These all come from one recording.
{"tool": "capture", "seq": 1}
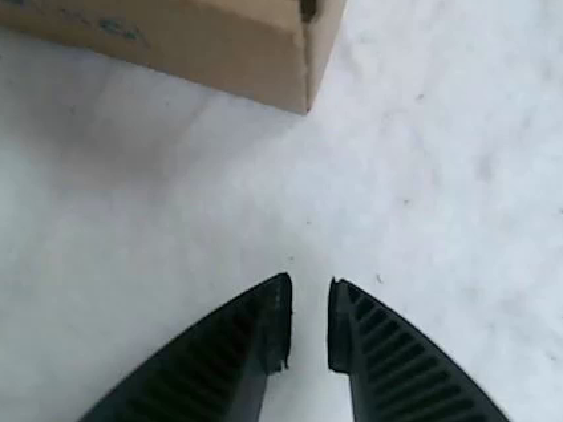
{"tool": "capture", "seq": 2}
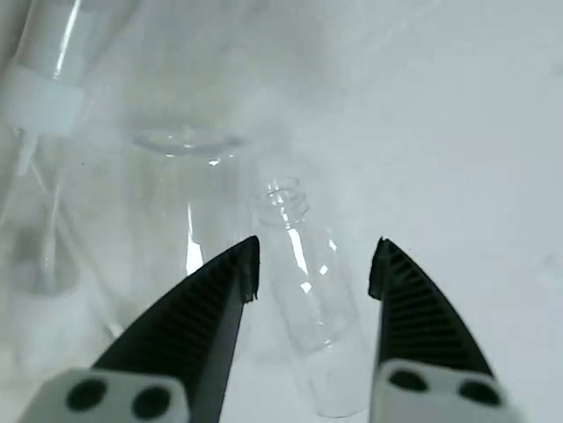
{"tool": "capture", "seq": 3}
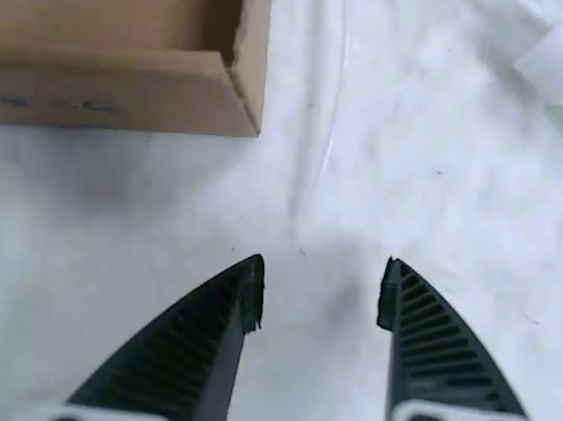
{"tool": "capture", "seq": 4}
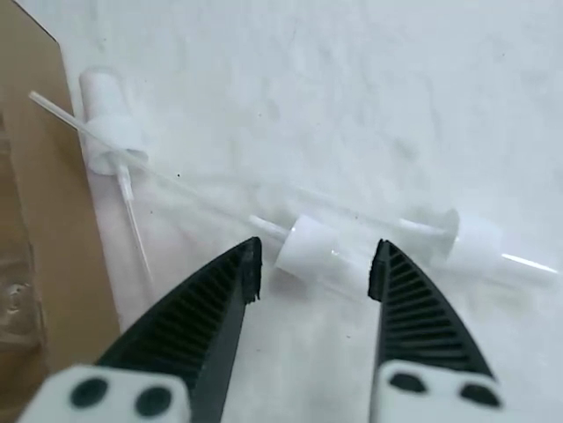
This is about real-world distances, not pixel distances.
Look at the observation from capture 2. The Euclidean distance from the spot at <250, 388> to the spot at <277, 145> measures 12.7 centimeters.
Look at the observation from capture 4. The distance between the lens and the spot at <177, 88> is 20.1 centimeters.
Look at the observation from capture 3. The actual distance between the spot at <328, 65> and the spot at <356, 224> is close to 6.1 centimeters.
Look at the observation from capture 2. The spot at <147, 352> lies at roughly 8.7 centimeters from the camera.
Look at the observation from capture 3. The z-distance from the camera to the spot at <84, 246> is 17.5 centimeters.
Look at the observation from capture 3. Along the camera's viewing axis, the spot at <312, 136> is 17.4 centimeters out.
